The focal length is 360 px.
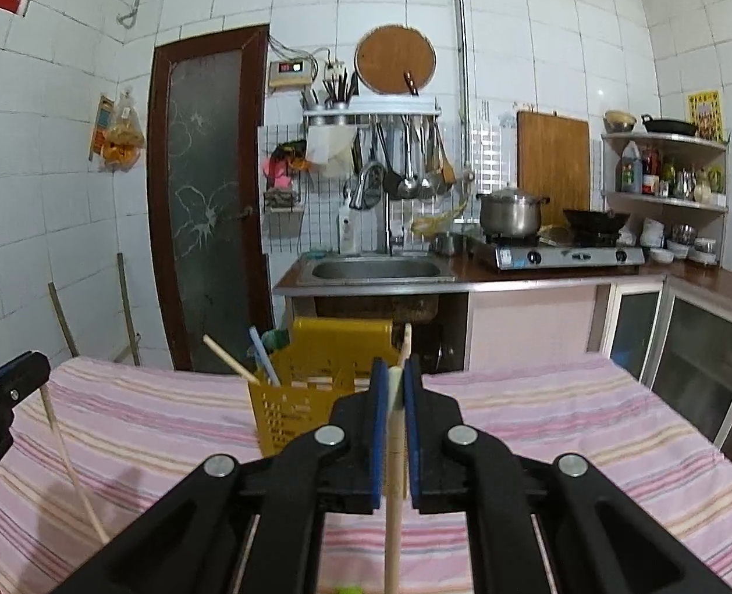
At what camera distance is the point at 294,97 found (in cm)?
143.1

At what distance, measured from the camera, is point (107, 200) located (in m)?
1.488

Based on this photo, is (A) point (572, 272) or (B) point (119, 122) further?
(B) point (119, 122)

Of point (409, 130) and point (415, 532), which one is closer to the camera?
point (415, 532)

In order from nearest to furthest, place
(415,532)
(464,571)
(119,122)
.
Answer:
(464,571) < (415,532) < (119,122)

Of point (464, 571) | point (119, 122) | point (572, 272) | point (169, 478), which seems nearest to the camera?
point (464, 571)

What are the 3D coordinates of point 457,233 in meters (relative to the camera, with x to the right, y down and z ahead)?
(0.405, -0.280, 1.549)

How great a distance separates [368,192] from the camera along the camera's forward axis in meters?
1.455

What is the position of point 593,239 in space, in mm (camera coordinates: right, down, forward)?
(936, -228, 1253)

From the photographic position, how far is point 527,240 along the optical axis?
1.248 metres

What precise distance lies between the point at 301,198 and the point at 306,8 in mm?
969

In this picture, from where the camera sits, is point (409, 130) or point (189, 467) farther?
point (409, 130)

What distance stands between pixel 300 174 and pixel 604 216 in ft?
4.352

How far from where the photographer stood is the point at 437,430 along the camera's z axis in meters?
0.082

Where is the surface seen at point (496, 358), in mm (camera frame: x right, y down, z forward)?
(466, 228, 1222)

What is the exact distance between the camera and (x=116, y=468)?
0.328 meters

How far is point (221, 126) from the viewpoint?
148.3 centimetres

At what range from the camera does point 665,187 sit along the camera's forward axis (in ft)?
4.124

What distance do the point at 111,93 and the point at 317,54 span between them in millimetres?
1156

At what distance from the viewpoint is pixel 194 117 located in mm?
1465

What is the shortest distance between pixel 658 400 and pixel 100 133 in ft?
7.282

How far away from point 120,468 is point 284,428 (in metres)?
0.242

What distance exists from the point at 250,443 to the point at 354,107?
139.8cm
